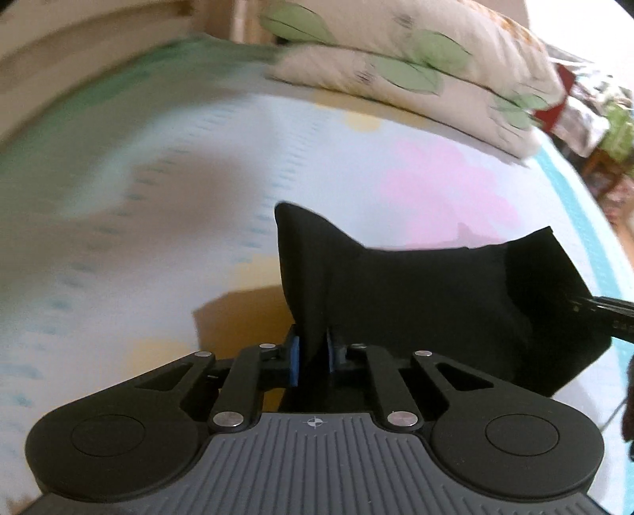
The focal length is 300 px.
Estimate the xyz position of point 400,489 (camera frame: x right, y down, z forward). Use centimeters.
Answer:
(1.6, 4.2, 3.8)

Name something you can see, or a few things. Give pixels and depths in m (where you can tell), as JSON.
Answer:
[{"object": "flowered bed sheet", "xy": [190, 190], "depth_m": 0.268}, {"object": "black pants", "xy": [416, 293]}]

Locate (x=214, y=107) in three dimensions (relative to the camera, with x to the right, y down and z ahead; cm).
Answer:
(-15.0, -22.4, 39.6)

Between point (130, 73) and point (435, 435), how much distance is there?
2.537ft

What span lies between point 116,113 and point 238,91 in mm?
218

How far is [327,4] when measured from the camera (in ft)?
1.18

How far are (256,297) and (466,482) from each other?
7.26 inches

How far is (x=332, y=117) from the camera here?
0.42 m

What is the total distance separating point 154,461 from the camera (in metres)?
0.04

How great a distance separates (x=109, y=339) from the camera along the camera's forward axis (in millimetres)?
163

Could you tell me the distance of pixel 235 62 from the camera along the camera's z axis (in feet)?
1.88

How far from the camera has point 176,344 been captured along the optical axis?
0.17m

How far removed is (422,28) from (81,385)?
62.6 cm

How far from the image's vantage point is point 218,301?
20.0 cm

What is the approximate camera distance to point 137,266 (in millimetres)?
205

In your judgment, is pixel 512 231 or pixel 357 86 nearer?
pixel 512 231

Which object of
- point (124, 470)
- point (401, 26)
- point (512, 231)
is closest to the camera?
point (124, 470)

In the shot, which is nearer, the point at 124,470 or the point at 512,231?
the point at 124,470
